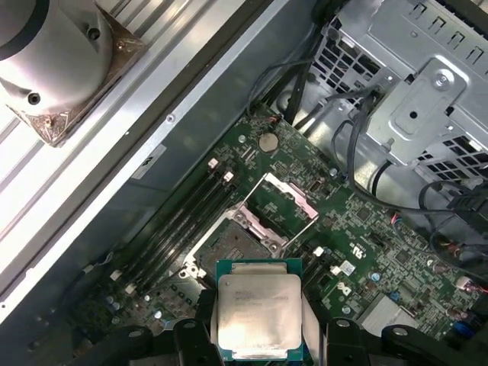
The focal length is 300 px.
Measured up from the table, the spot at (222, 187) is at 0.023 metres.
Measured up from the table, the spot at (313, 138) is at 0.000 metres.
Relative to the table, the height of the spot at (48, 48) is 0.082 metres.
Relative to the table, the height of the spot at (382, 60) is 0.096 metres.
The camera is 0.332 metres above the table.
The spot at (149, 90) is 0.000 metres above the table.
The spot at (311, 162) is 0.016 metres above the table.
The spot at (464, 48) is 0.098 metres above the table.
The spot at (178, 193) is 0.021 metres above the table.
